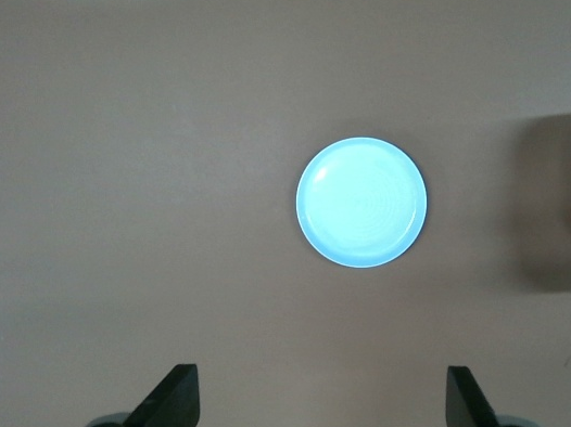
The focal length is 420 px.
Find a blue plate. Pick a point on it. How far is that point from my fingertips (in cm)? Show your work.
Where the fingertips would meet: pixel (322, 390), depth ≈ 16.4 cm
Blue plate: pixel (360, 191), depth ≈ 60.7 cm
Forward = object depth - fingertip depth = 60.7 - 16.4 = 44.3 cm
Right of the fingertips ≈ 2.8 cm
Down from the fingertips ≈ -12.0 cm
Distance = sqrt(forward^2 + right^2 + down^2) = sqrt(44.3^2 + 2.8^2 + (-12.0)^2) = 46.0 cm
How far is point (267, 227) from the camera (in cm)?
62.5
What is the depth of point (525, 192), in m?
0.60
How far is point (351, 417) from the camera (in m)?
0.66
